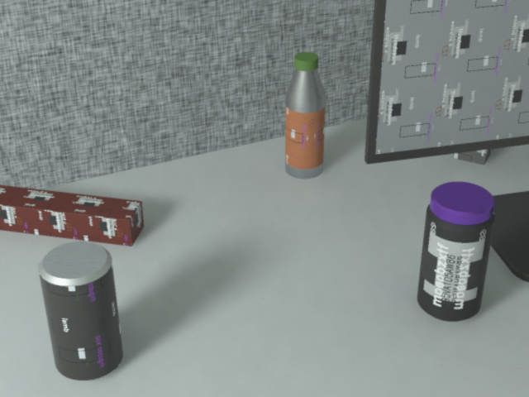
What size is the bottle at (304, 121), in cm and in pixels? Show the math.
Real size: about 16.6 cm
Opposite edges: (303, 178), (307, 52)
Size in the image = sqrt((307 - 303)^2 + (178 - 52)^2) = 126 px
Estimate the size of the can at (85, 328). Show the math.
Real size: about 13.3 cm
Opposite edges: (71, 242), (94, 380)
Size in the image = sqrt((94 - 71)^2 + (380 - 242)^2) = 140 px
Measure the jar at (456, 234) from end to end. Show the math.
Real size: about 14.5 cm
Opposite edges: (443, 320), (465, 181)
Size in the image = sqrt((465 - 443)^2 + (320 - 181)^2) = 141 px
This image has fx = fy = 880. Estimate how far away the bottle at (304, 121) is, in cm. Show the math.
Depth = focal length * real size / size in the image = 880 * 16.6 / 126 = 115.9 cm
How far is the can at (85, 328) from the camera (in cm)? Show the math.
Depth = focal length * real size / size in the image = 880 * 13.3 / 140 = 83.6 cm
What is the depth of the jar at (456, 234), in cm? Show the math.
Depth = focal length * real size / size in the image = 880 * 14.5 / 141 = 90.5 cm
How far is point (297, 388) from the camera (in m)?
0.828
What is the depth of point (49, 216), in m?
1.028
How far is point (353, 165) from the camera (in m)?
1.185
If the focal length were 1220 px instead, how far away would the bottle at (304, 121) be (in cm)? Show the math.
Depth = focal length * real size / size in the image = 1220 * 16.6 / 126 = 160.7 cm
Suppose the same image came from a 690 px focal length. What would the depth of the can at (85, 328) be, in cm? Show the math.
Depth = focal length * real size / size in the image = 690 * 13.3 / 140 = 65.5 cm
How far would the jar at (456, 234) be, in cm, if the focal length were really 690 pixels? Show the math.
Depth = focal length * real size / size in the image = 690 * 14.5 / 141 = 71.0 cm
